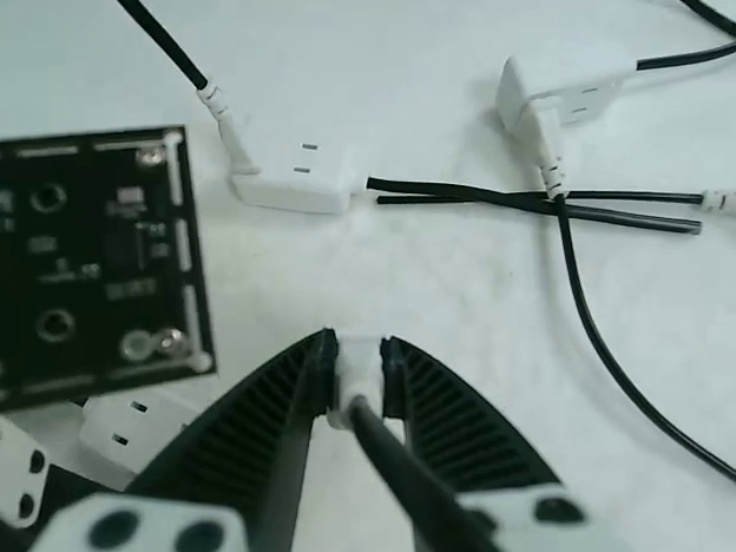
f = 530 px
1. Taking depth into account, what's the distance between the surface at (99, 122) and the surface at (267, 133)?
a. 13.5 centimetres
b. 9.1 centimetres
b. 9.1 centimetres
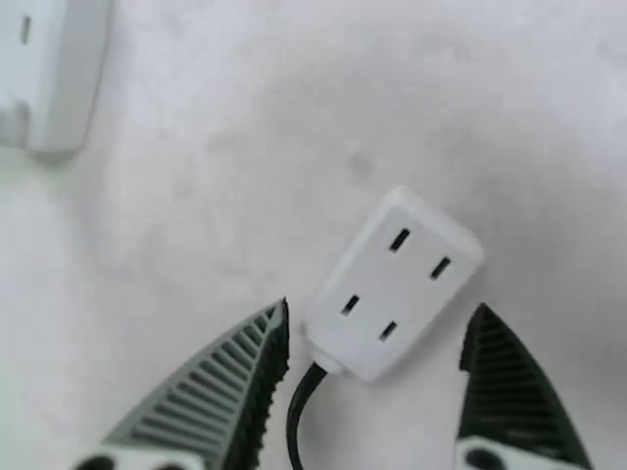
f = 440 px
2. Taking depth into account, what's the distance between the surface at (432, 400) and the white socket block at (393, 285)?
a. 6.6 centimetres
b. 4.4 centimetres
b. 4.4 centimetres
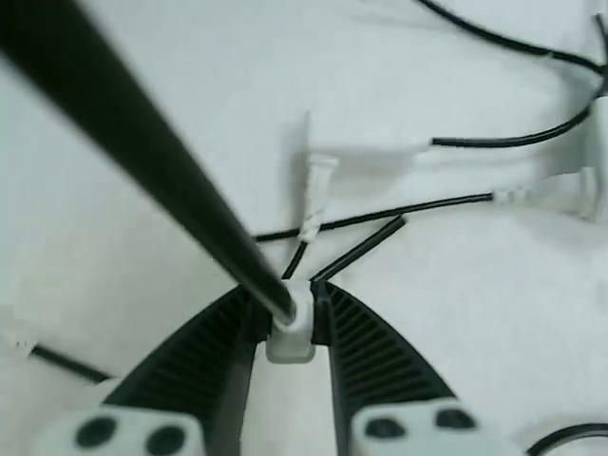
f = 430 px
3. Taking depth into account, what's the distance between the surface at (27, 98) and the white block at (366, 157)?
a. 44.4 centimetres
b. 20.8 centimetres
b. 20.8 centimetres
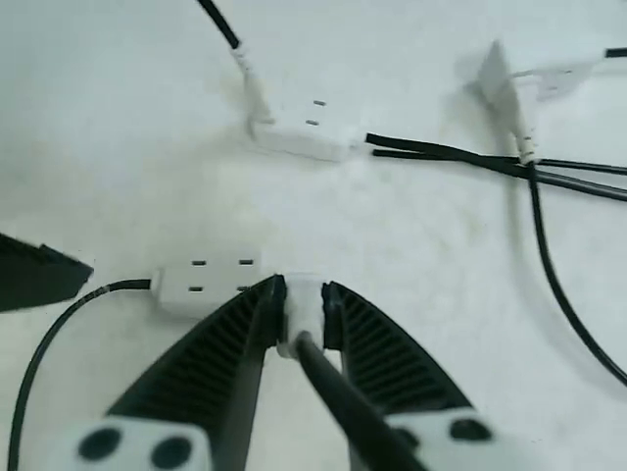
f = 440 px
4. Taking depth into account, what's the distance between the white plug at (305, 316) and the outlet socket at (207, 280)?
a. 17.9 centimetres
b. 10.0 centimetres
b. 10.0 centimetres
